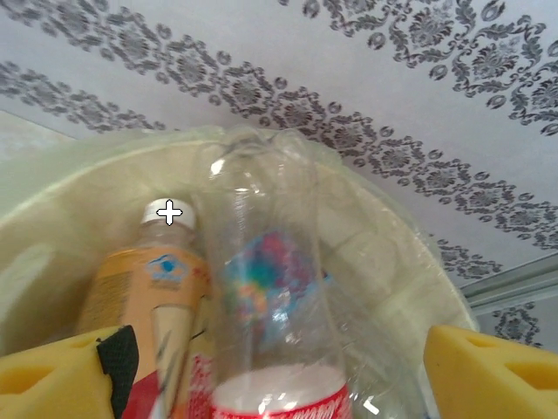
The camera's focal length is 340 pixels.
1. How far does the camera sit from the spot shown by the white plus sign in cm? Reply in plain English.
Judging by eye, the spot shown by the white plus sign is 20.6 centimeters from the camera.
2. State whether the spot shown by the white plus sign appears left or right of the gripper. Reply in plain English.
Relative to the end effector, the spot shown by the white plus sign falls on the left.
